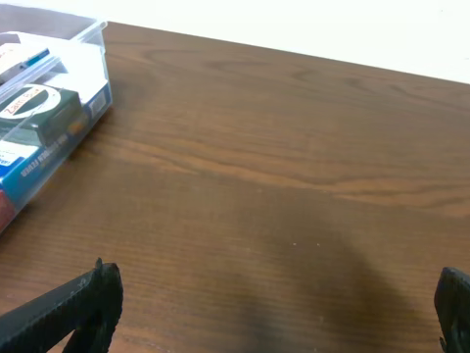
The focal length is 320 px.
Q1. sideways move needed to align with the container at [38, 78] in centimetres? A rough figure will do.
A1. left: 25

Q2. Ignoring left-right and up-down, how far ahead of the fingers along the gripper's axis is the container in centimetres? A rough figure will do. Digits only.
A2. 26

Q3. To center the gripper's aim on the container, which vertical direction in the camera picture?
A3. up

